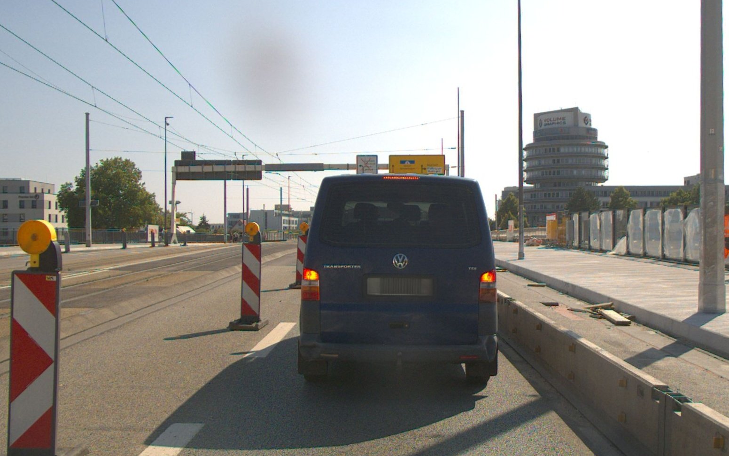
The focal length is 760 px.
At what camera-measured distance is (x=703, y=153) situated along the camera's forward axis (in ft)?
38.7

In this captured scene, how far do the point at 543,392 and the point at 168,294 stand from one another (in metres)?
9.88

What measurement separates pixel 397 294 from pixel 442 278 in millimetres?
431

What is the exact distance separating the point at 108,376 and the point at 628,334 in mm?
7220

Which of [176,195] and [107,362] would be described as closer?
[107,362]

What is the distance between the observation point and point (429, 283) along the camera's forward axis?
22.3 feet

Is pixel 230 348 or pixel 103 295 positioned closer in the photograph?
pixel 230 348

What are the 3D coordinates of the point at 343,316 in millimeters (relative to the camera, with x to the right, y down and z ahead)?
(-184, 744, 6695)

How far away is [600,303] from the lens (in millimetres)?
14510

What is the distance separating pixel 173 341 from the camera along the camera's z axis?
9.88m

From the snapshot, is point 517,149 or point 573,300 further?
point 517,149

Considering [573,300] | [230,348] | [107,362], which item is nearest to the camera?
[107,362]

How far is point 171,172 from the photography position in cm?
8007

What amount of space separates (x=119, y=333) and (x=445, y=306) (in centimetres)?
574

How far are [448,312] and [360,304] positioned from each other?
0.78 meters

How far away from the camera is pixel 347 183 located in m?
6.86

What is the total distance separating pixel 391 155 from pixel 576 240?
1609 inches

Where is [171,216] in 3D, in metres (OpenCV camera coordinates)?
(-20.09, -1.17, 80.20)

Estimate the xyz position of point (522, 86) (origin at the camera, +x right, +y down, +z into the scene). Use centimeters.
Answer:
(630, -539, 3002)

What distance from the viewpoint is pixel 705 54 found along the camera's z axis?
470 inches

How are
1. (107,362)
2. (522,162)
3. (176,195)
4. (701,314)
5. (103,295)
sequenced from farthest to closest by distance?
1. (176,195)
2. (522,162)
3. (103,295)
4. (701,314)
5. (107,362)

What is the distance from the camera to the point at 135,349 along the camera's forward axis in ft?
30.4

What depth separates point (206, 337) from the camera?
10.2m
